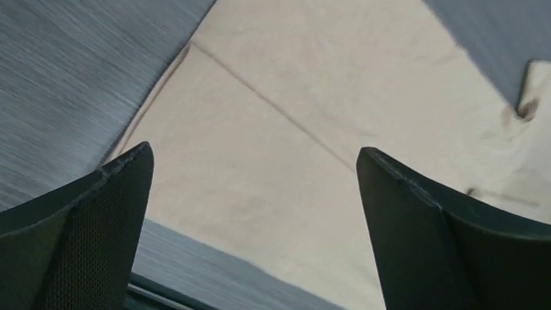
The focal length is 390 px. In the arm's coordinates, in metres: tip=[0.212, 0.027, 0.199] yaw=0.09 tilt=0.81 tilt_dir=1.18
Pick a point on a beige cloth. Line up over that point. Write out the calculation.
Beige cloth: pixel (320, 59)
Spot straight below the gripper: (161, 87)
Gap right in the image ≈ 0.147 m
Gap up in the image ≈ 0.018 m
Image right, in the arm's axes = (cos(yaw), sin(yaw)) = (cos(0.09), sin(0.09)) = (0.996, 0.090)
Image up, in the arm's axes = (-sin(yaw), cos(yaw)) = (-0.090, 0.996)
Move = gap right * image right + gap up * image up = 0.147 * (0.996, 0.090) + 0.018 * (-0.090, 0.996) = (0.145, 0.031) m
Target = tip + move = (0.212, 0.027) + (0.145, 0.031) = (0.357, 0.058) m
Length of the move = sqrt(0.145^2 + 0.031^2) = 0.148 m
Lined up before the move (within 0.02 m)? 0.148 >= 0.02, so no
